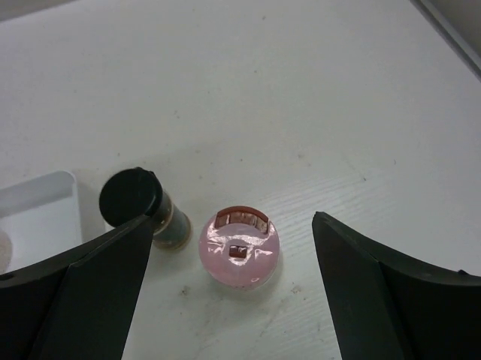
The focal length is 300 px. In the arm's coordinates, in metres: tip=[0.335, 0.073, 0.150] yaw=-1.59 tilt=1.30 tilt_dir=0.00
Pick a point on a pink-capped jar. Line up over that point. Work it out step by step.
Pink-capped jar: pixel (239, 247)
Spot straight below the gripper: (236, 233)
Gap right in the image ≈ 0.001 m
Gap up in the image ≈ -0.008 m
Image right, in the arm's axes = (cos(yaw), sin(yaw)) = (cos(-1.59), sin(-1.59)) = (-0.019, -1.000)
Image up, in the arm's axes = (-sin(yaw), cos(yaw)) = (1.000, -0.019)
Move = gap right × image right + gap up × image up = 0.001 × (-0.019, -1.000) + (-0.008) × (1.000, -0.019) = (-0.008, -0.001) m
Target = tip + move = (0.335, 0.073) + (-0.008, -0.001) = (0.327, 0.072) m
Distance to move = √((-0.008)² + (-0.001)²) = 0.008 m
Lined up before the move (within 0.02 m)? 0.008 < 0.02, so yes
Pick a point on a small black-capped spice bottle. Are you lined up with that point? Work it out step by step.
Small black-capped spice bottle: pixel (132, 194)
Spot straight below the gripper: (236, 233)
Gap right in the image ≈ -0.067 m
Gap up in the image ≈ 0.027 m
Image right, in the arm's axes = (cos(yaw), sin(yaw)) = (cos(-1.59), sin(-1.59)) = (-0.019, -1.000)
Image up, in the arm's axes = (-sin(yaw), cos(yaw)) = (1.000, -0.019)
Move = gap right × image right + gap up × image up = -0.067 × (-0.019, -1.000) + 0.027 × (1.000, -0.019) = (0.028, 0.066) m
Target = tip + move = (0.335, 0.073) + (0.028, 0.066) = (0.363, 0.139) m
Distance to move = √(0.028² + 0.066²) = 0.072 m
Lined up (within 0.02 m)? 0.072 ≥ 0.02, so no
